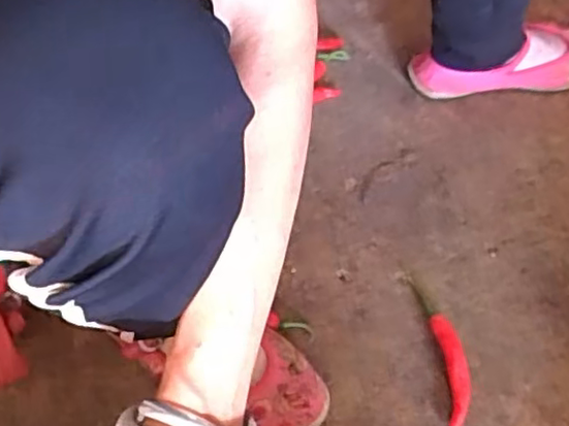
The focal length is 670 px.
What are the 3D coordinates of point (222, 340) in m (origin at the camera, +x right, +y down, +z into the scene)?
(-0.030, 0.062, 0.320)

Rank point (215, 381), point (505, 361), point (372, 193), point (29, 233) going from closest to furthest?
point (29, 233) < point (215, 381) < point (505, 361) < point (372, 193)

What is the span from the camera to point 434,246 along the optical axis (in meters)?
0.68

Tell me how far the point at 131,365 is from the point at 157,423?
0.27 metres

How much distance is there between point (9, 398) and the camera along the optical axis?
1.832ft

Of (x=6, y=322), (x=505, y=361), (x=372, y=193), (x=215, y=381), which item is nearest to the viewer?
(x=215, y=381)

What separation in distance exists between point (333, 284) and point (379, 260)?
55mm

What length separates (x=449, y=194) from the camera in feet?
2.35

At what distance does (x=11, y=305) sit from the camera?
0.56 meters

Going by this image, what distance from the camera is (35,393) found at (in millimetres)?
568

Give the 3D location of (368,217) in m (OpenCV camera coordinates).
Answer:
(0.086, 0.004, 0.691)

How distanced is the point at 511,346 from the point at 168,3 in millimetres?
504

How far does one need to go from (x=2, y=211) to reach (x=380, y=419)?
0.44 m

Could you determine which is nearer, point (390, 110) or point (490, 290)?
point (490, 290)

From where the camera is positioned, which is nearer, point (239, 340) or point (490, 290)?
point (239, 340)

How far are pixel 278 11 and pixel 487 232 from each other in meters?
0.44

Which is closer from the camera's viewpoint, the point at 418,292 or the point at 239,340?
the point at 239,340

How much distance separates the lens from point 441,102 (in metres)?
0.79

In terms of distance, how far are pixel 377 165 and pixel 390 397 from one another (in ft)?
0.84

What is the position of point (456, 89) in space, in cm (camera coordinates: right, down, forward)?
(19.5, -14.0, 76.7)

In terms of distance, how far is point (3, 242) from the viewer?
0.740 ft

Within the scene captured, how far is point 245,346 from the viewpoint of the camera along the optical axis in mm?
327

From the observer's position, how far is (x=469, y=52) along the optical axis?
67.8 cm
